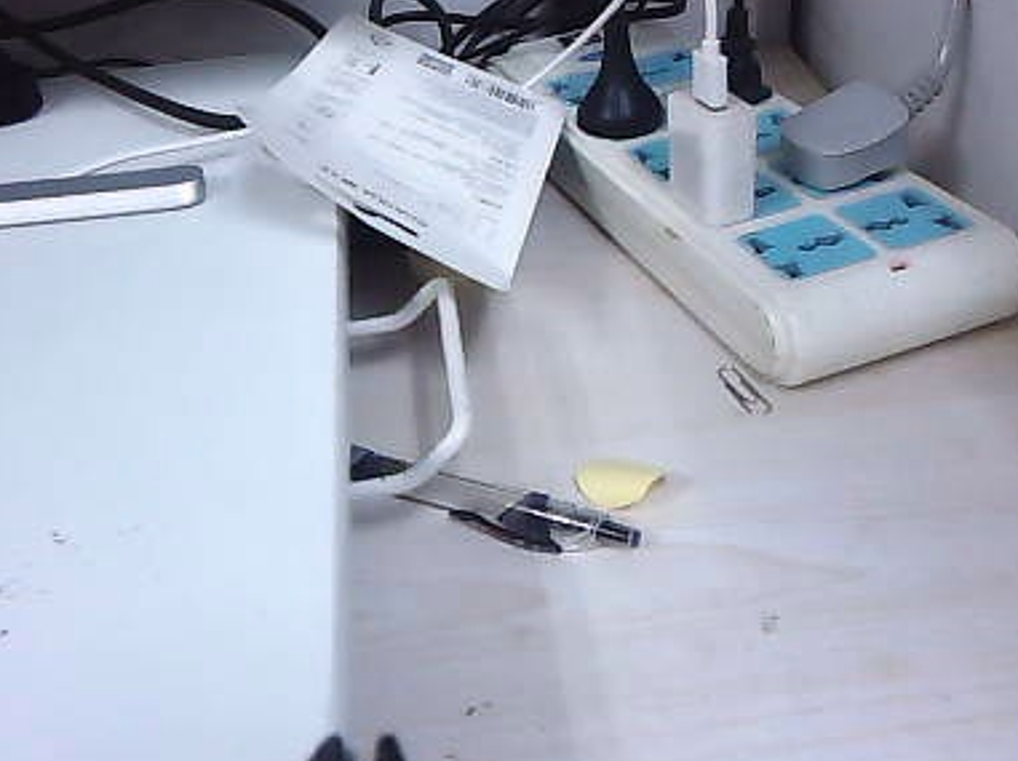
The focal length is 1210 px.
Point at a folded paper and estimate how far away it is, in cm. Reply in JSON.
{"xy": [404, 142], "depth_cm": 44.8}
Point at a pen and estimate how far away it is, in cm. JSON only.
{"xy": [514, 514], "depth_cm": 36.0}
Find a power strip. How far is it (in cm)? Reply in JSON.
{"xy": [781, 196], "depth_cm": 45.2}
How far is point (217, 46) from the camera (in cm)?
59.1
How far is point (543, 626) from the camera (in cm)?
32.4
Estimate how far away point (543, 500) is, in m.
0.365
